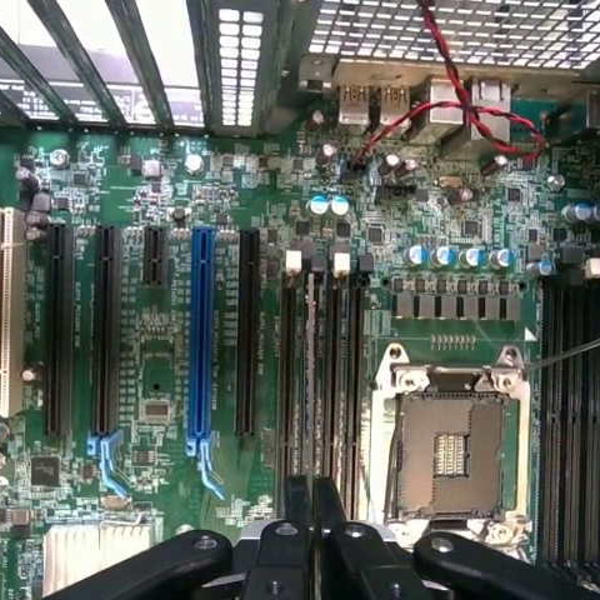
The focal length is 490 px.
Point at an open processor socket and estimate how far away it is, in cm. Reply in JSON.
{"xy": [453, 449], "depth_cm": 22.7}
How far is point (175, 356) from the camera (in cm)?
21.8
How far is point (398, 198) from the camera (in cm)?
21.8
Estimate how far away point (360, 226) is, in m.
0.225
